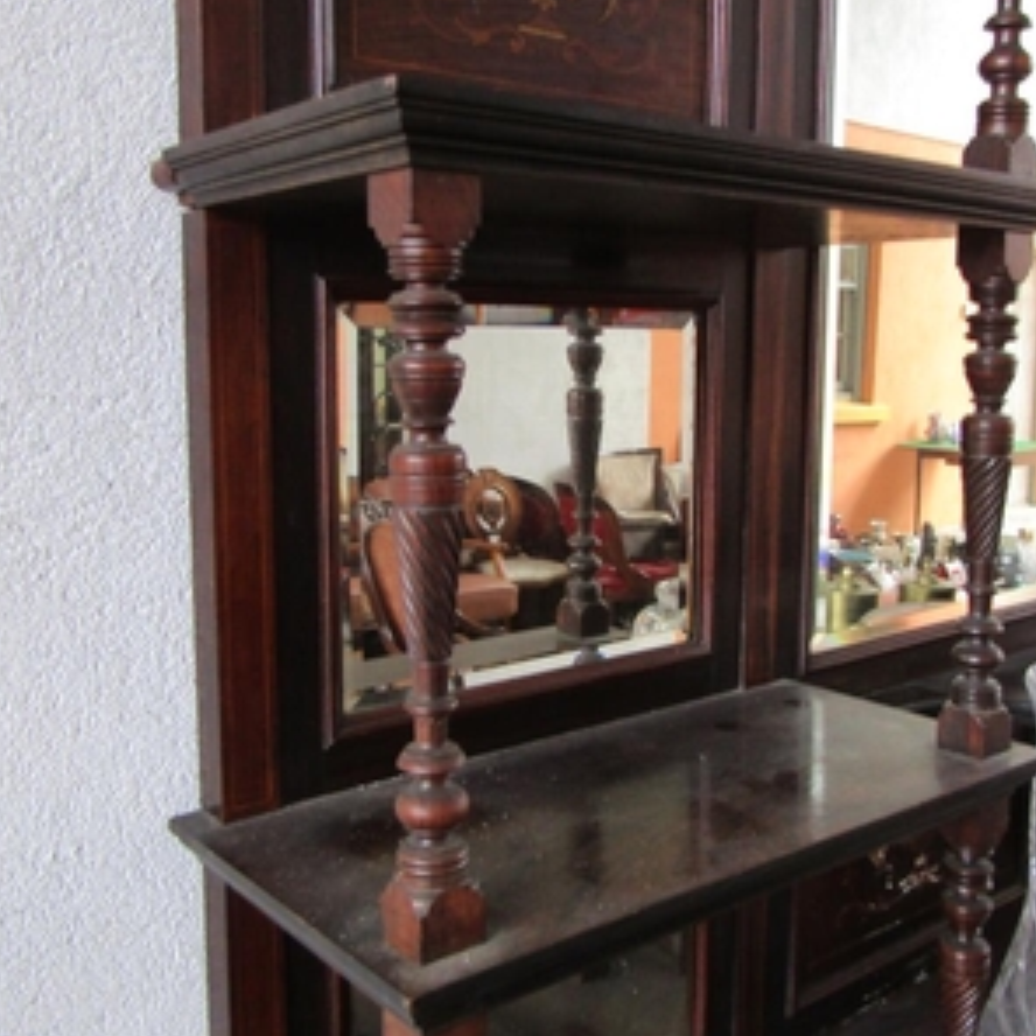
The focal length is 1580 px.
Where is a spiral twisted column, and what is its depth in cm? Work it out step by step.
Pixel: (428, 554)
Endpoints: (421, 176), (435, 960)
Span in the image = √((435 − 421)² + (960 − 176)²) = 784 px
Real span ≈ 31.3 cm
Distance from the camera = focal length × real span ÷ span in the image = 1580 × 31.3 ÷ 784 = 63.1 cm
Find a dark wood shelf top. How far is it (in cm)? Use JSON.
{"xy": [589, 159], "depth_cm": 65.7}
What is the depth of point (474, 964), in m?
0.66
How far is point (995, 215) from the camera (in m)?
0.84
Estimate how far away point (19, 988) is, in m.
0.75
